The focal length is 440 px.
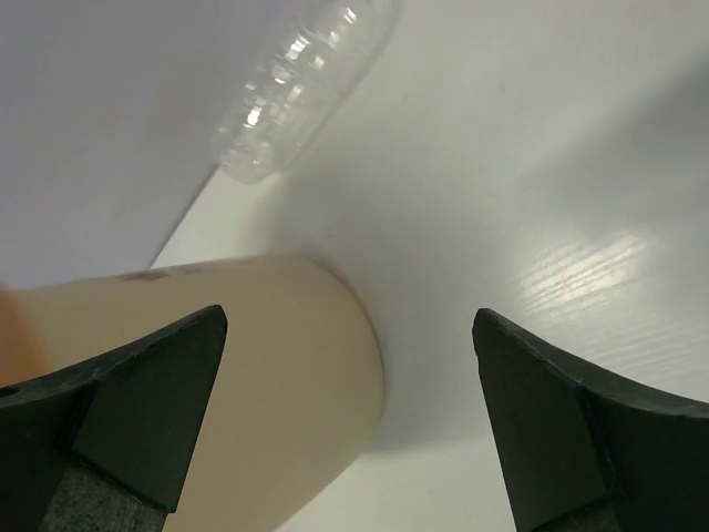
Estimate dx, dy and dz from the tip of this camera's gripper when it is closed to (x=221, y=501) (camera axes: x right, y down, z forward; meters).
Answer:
(-0.070, 0.108, 0.080)

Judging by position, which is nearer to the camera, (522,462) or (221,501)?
(522,462)

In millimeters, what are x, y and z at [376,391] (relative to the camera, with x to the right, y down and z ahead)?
(9, 104, 351)

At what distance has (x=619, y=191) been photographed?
23.2 centimetres

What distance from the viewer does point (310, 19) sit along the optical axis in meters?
0.33

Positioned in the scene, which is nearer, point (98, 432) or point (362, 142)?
point (98, 432)

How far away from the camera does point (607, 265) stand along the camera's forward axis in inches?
9.51

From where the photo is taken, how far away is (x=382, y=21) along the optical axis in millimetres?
300

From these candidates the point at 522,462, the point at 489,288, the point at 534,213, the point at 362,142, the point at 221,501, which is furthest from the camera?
the point at 362,142

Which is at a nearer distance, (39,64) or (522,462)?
(522,462)

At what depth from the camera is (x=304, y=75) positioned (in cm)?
34.9

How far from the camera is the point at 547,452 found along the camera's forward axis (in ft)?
0.29

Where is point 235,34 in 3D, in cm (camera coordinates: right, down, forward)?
(-9.4, -16.6, 31.4)

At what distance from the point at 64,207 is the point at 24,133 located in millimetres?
120

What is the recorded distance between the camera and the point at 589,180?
9.46 inches

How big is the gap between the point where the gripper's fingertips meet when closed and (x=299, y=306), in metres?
0.17

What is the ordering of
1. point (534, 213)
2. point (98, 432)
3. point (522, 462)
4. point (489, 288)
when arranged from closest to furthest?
point (98, 432)
point (522, 462)
point (534, 213)
point (489, 288)

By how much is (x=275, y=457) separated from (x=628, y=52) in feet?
0.97

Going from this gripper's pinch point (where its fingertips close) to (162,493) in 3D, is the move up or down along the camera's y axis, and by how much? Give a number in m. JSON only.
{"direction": "down", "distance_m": 0.038}

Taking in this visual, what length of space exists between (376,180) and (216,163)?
0.20 meters

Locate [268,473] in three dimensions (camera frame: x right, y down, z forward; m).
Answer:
(-0.057, 0.125, 0.257)

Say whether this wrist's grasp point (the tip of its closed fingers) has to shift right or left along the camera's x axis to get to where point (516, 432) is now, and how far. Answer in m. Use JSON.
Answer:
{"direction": "right", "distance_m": 0.044}

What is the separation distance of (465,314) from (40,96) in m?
0.33

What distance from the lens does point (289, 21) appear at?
32.2 cm

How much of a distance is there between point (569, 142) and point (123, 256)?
0.55 metres

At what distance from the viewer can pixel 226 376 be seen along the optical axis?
25.0 centimetres

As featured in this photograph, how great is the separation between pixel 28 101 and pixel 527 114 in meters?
0.33
